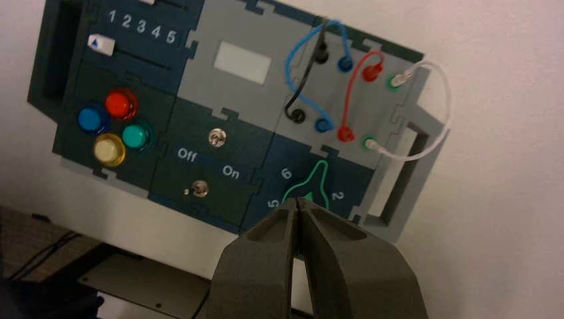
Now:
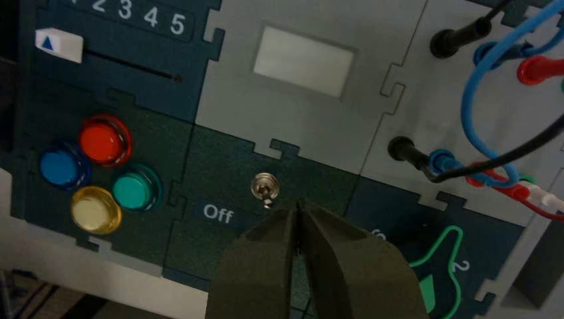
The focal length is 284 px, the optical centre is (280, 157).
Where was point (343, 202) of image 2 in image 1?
[264, 149]
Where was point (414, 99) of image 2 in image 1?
[305, 87]
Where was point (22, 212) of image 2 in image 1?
[60, 149]
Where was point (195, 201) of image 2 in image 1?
[173, 145]
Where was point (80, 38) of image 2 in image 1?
[114, 40]
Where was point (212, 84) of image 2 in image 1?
[189, 73]
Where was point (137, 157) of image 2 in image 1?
[139, 115]
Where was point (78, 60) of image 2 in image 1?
[110, 54]
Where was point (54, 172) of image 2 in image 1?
[86, 122]
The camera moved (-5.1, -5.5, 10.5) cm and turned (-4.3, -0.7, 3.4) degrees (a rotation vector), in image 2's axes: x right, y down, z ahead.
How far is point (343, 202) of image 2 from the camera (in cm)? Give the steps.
In image 1: (264, 149)
Lens distortion: small
With the camera's turn undone = (264, 149) rotated by (4.3, 0.7, -3.4) degrees = (266, 128)
Parallax in x = 266 - 343 = -77 px
Pixels from centre = 266 - 280 = -14 px
Depth = (focal length · move right - pixels from centre · move ahead) / parallax = (284 · (-5.1) - (-14) · 10.5) / (-77) = (-1448.4 - (-147)) / (-77) = -1301.4 / (-77) = 16.9 cm
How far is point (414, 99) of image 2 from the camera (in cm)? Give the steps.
In image 1: (305, 87)
Lens distortion: small
With the camera's turn undone = (305, 87) rotated by (4.3, 0.7, -3.4) degrees = (304, 62)
Parallax in x = 304 - 414 = -110 px
Pixels from centre = 304 - 280 = 24 px
Depth = (focal length · move right - pixels from centre · move ahead) / parallax = (284 · (-5.1) - 24 · 10.5) / (-110) = (-1448.4 - 252) / (-110) = -1700.4 / (-110) = 15.5 cm
